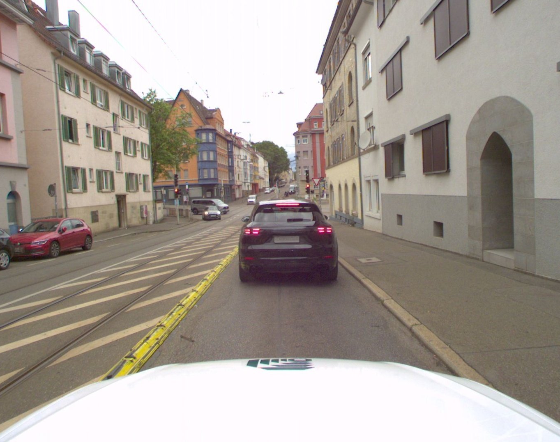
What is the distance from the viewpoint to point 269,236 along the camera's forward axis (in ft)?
24.5

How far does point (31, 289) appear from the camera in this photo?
804 centimetres

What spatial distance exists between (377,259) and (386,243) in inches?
143

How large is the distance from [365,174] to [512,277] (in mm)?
13413

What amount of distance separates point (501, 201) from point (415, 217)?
4.08 m

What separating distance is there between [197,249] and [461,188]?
920 centimetres

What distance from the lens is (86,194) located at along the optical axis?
2497 centimetres

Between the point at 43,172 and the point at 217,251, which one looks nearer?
the point at 217,251

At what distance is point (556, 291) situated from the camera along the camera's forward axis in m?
5.66

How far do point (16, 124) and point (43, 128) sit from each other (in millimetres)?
3366

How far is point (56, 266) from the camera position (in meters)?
11.9

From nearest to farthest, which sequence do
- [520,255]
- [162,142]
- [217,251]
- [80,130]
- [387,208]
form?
[520,255], [217,251], [387,208], [80,130], [162,142]

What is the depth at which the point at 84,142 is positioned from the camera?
24968mm

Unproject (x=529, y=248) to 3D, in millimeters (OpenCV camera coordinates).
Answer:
(4240, 451, 6883)

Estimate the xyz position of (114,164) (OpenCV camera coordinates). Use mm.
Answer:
(-12438, -4227, 29577)

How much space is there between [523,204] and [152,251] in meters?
11.8

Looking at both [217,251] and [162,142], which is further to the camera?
[162,142]

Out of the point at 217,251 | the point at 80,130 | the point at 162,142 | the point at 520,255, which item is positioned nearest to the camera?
the point at 520,255

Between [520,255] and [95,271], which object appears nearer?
[520,255]

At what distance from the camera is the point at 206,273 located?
909 centimetres

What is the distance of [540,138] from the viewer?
21.2ft

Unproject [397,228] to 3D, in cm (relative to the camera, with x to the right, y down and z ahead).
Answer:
(423, 26, 1443)

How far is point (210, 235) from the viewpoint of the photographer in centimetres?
2168
